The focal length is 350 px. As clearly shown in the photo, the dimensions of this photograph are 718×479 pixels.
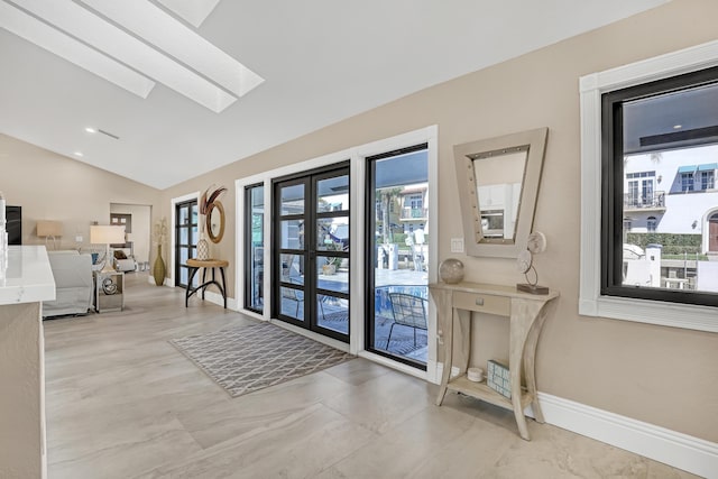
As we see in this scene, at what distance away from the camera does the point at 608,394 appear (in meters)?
2.10

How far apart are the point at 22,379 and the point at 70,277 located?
5.10 m

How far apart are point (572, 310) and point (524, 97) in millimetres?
1455

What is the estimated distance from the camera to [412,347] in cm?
367

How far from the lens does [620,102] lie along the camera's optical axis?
2.12 metres

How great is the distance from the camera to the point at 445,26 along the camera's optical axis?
238 centimetres

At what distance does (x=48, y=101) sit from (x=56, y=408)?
504cm

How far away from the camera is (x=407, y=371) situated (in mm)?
3125

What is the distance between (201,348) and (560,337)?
340 cm

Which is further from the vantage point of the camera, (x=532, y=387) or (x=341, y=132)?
(x=341, y=132)

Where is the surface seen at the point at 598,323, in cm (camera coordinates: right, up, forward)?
(144, -51, 214)

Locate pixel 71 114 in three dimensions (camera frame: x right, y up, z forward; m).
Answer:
(-4.61, 2.00, 5.68)

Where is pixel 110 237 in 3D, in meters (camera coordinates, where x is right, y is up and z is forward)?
(-4.24, 0.04, 6.05)

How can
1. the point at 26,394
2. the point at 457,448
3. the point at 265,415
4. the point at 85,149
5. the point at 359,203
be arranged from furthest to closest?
the point at 85,149 → the point at 359,203 → the point at 265,415 → the point at 457,448 → the point at 26,394

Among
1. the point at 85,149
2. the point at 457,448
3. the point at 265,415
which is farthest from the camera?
the point at 85,149

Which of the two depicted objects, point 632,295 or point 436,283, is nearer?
point 632,295

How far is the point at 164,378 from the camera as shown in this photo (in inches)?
119

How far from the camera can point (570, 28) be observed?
2174 mm

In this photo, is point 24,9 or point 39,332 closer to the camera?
point 39,332

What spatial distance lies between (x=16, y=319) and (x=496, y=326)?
2.57 metres

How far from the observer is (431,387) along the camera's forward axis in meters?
2.84

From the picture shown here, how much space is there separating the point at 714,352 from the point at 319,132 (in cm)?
371

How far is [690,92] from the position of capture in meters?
1.95
